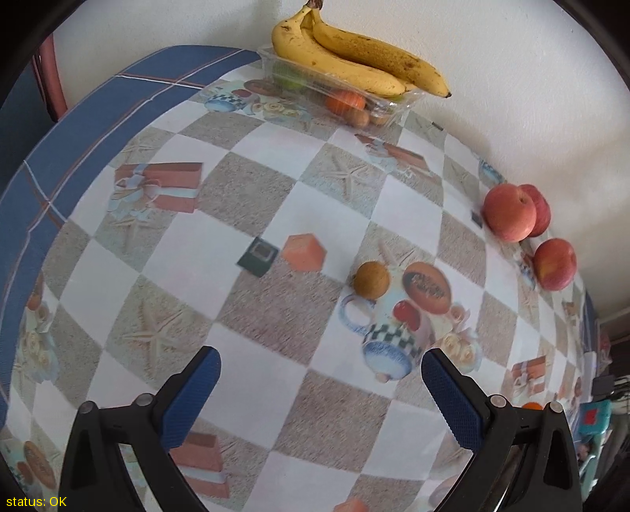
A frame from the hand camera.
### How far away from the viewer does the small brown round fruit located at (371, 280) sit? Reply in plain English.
The range from the camera to the small brown round fruit located at (371, 280) is 0.153 meters.

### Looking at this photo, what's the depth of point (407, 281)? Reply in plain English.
The estimated depth of point (407, 281) from the camera is 0.186 meters.

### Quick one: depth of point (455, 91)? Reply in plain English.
Point (455, 91) appears at a camera distance of 0.238 meters.

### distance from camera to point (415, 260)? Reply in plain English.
Point (415, 260) sits 0.193 meters from the camera.

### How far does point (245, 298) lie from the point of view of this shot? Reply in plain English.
Point (245, 298) has a depth from the camera of 0.154 meters.

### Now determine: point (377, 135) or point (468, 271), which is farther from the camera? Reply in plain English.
Of point (377, 135) and point (468, 271), the more remote from the camera is point (377, 135).

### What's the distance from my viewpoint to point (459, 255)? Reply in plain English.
From the lens, point (459, 255) is about 0.208 meters away.

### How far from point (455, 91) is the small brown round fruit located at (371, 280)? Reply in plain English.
The distance separating the small brown round fruit located at (371, 280) and point (455, 91) is roughly 0.338 meters.

